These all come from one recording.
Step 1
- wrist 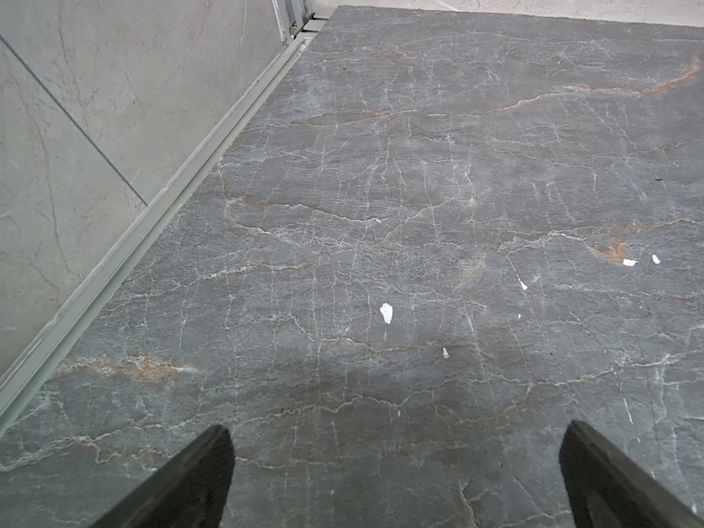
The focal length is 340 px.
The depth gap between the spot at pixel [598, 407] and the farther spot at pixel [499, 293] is 3.4 cm.
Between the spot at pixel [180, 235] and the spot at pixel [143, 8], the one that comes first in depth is the spot at pixel [180, 235].
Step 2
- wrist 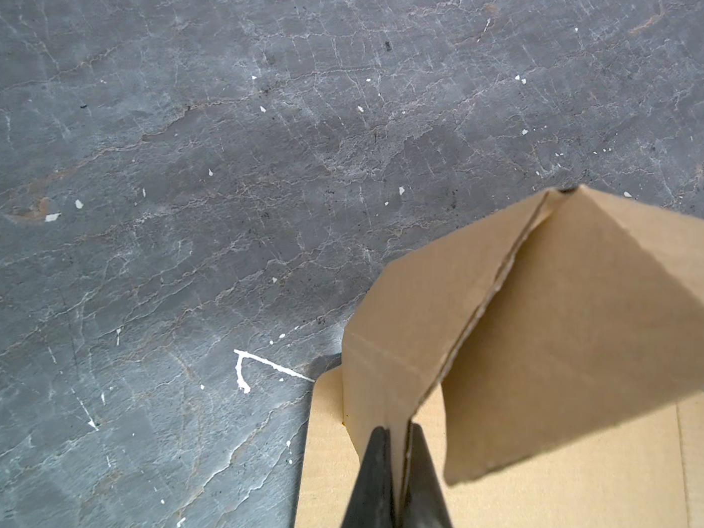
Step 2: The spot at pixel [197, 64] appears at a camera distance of 25.1 cm.
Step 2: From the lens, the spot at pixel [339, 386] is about 22.0 cm away.
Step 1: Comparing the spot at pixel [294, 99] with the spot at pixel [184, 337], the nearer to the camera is the spot at pixel [184, 337].
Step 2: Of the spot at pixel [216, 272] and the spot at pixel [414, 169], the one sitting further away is the spot at pixel [414, 169].
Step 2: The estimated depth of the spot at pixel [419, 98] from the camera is 27.7 cm.
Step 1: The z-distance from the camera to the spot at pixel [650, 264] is 15.6 cm.
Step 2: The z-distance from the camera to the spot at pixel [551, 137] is 29.3 cm.
